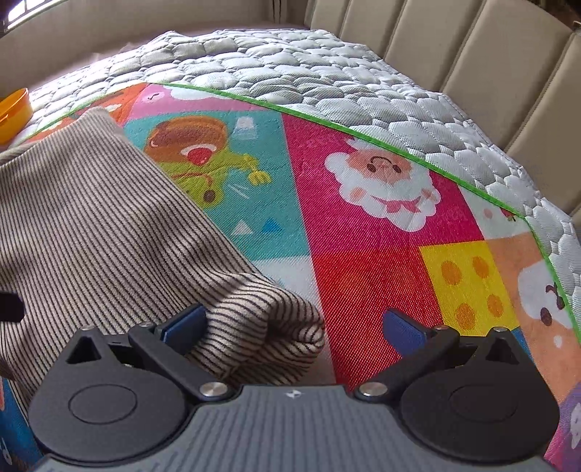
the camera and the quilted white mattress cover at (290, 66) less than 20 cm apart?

no

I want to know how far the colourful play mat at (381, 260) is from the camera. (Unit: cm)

20.2

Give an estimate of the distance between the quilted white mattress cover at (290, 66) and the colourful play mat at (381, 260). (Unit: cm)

39.0

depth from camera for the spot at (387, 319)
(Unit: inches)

4.7

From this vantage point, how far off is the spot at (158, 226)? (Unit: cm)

14.3

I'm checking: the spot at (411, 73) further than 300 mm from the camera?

yes

